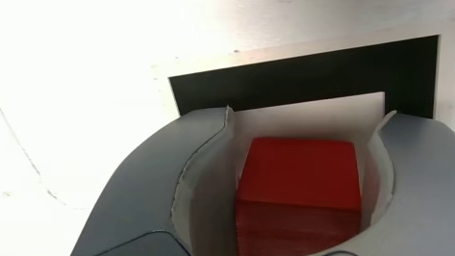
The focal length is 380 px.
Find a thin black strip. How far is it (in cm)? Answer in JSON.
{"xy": [399, 68], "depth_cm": 13.4}
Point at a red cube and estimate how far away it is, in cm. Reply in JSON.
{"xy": [298, 207], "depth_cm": 11.7}
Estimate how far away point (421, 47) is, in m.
0.129
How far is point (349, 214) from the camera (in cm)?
11.5
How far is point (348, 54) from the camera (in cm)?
13.4
